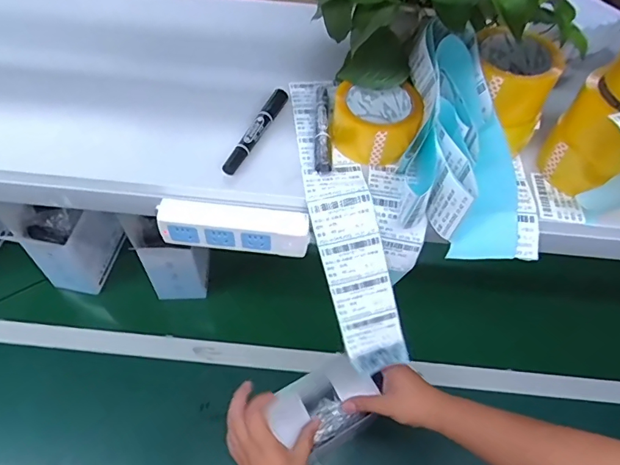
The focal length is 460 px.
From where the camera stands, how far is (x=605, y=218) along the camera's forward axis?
0.501 metres

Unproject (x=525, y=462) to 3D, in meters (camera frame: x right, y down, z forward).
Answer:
(0.240, 0.257, 0.517)

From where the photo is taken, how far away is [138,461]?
0.805 m

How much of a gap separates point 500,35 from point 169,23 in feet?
1.552

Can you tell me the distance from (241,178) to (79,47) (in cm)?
38.9

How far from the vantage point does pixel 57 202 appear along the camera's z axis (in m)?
0.558

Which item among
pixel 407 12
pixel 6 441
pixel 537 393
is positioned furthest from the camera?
pixel 537 393

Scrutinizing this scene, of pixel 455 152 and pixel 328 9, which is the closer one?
pixel 455 152

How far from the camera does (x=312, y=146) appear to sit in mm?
560

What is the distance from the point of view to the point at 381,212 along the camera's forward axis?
1.690ft

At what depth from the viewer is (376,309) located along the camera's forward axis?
560 mm

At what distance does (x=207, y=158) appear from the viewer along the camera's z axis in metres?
0.547

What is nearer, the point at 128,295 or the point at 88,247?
the point at 88,247

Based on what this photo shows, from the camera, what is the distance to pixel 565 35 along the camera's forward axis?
65.0 centimetres

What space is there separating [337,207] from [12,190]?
15.41 inches

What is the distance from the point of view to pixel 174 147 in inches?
23.28

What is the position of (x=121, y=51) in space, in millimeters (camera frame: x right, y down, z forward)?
(-287, -275, 705)

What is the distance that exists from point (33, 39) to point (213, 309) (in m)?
0.664

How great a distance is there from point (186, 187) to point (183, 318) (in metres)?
0.673

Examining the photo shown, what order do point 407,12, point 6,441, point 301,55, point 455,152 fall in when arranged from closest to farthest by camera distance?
point 455,152 < point 407,12 < point 301,55 < point 6,441

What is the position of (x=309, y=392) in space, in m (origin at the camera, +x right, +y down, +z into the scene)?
(0.000, 0.228, 0.659)

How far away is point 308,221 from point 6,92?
0.497m

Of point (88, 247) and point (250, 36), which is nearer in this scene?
point (250, 36)
